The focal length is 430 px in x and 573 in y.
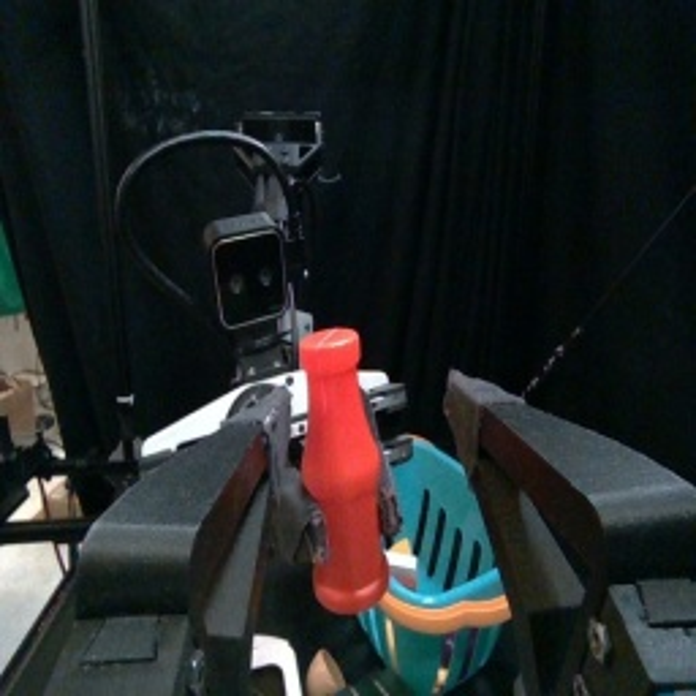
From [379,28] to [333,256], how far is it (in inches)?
11.83

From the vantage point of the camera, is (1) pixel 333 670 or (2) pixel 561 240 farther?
(2) pixel 561 240

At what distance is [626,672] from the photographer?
66 millimetres

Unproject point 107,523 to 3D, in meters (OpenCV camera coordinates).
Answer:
(-0.043, 0.023, 0.074)

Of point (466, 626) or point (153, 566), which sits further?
point (466, 626)

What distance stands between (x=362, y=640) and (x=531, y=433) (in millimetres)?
474

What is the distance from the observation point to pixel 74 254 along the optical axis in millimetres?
735

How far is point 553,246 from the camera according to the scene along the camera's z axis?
0.691 metres

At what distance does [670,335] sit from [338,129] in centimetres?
54.0

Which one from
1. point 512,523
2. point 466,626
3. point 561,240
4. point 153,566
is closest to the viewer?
point 153,566

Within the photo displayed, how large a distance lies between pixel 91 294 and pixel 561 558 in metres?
0.831

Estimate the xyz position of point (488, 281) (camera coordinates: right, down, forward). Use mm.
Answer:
(238, -84, 738)

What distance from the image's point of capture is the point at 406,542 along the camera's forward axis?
595mm

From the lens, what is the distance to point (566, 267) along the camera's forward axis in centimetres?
66.3

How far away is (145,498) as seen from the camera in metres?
0.081

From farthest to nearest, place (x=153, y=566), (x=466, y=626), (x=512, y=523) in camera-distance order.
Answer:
(x=466, y=626) → (x=512, y=523) → (x=153, y=566)

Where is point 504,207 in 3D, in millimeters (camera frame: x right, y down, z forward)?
(256, -173, 709)

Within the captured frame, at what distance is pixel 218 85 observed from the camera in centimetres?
71.0

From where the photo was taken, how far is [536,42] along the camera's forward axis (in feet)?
2.141

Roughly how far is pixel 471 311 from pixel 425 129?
0.251 metres

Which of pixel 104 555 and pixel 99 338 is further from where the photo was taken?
pixel 99 338

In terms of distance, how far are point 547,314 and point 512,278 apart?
7.2 centimetres

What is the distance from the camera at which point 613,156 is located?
571 mm
